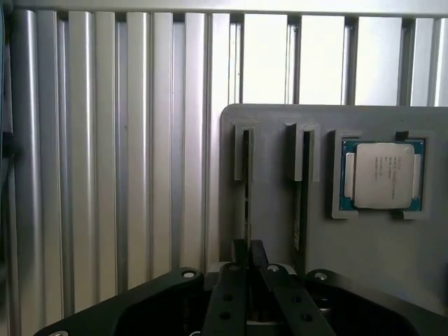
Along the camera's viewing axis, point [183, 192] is 20 centimeters out.
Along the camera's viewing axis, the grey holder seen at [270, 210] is 19 centimeters out.
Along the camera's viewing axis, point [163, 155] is 19 centimeters out.
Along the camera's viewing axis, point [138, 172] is 20 centimeters out.
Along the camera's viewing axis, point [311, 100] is 19 centimeters out.
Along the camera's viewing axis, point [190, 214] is 20 centimeters out.
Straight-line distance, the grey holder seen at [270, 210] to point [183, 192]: 6 centimeters.
